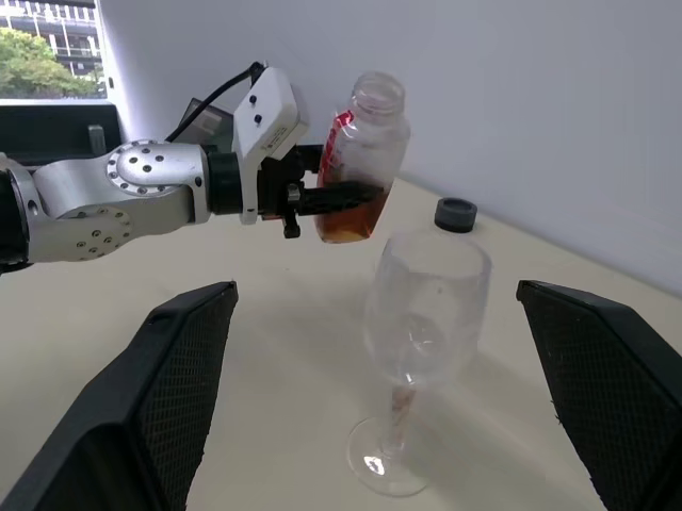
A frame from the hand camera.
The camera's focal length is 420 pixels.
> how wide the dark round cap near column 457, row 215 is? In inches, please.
2 in
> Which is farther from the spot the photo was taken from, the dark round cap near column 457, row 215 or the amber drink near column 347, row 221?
the dark round cap
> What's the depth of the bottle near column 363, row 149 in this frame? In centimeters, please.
31 cm
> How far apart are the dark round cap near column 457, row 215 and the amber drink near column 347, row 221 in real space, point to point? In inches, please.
12 in
